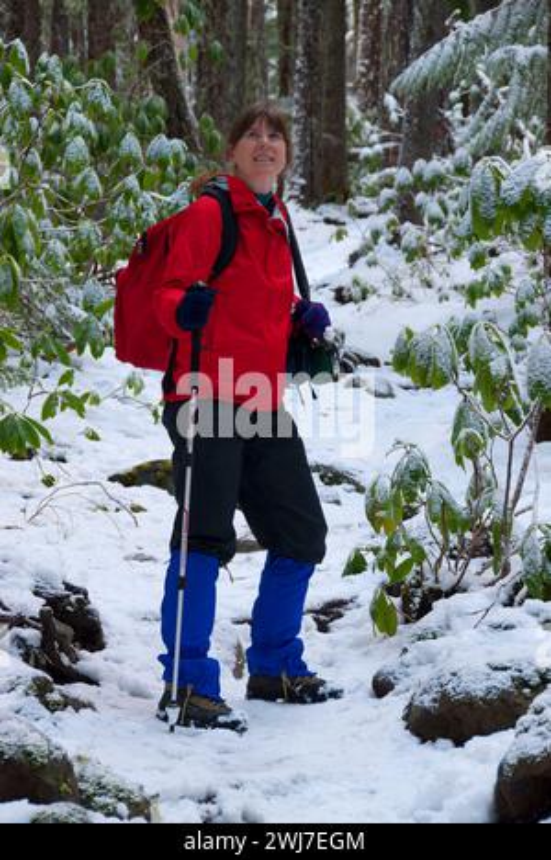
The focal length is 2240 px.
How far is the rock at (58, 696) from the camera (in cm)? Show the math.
Endpoints: (33, 677), (94, 710)
Actual size ≈ 23.6 cm
Size in the image = √((94 - 33)² + (710 - 677)²) = 69 px
Depth = focal length · actual size / size in the image = 2240 · 23.6 / 69 = 766.1 cm
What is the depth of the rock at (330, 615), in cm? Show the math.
Endpoints: (314, 624), (353, 599)
Actual size ≈ 22.3 cm
Size in the image = √((353 - 314)² + (624 - 599)²) = 46 px
Depth = focal length · actual size / size in the image = 2240 · 22.3 / 46 = 1085.9 cm
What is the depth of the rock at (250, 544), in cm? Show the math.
Endpoints: (235, 549), (262, 549)
Actual size ≈ 15.2 cm
Size in the image = 262 - 235 = 27 px
Depth = focal length · actual size / size in the image = 2240 · 15.2 / 27 = 1261.0 cm
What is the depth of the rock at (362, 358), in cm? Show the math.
Endpoints: (343, 351), (380, 366)
Actual size ≈ 38.7 cm
Size in the image = √((380 - 343)² + (366 - 351)²) = 40 px
Depth = focal length · actual size / size in the image = 2240 · 38.7 / 40 = 2167.2 cm
